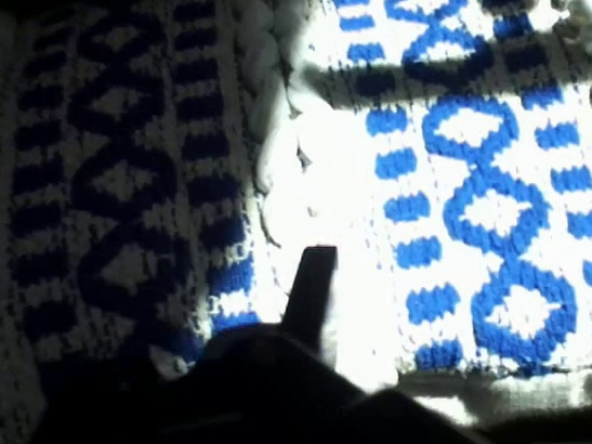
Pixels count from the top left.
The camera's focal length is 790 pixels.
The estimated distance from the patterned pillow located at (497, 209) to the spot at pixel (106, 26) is 20 centimetres.
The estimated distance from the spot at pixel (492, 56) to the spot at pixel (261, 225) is 12 centimetres.
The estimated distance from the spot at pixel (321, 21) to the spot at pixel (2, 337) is 18 centimetres.
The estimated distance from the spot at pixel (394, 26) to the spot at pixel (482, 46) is 4 centimetres.
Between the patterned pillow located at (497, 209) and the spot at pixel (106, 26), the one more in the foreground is the patterned pillow located at (497, 209).
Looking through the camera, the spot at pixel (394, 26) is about 35 centimetres away.
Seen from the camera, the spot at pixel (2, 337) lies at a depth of 29 centimetres.
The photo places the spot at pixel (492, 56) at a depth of 33 centimetres.
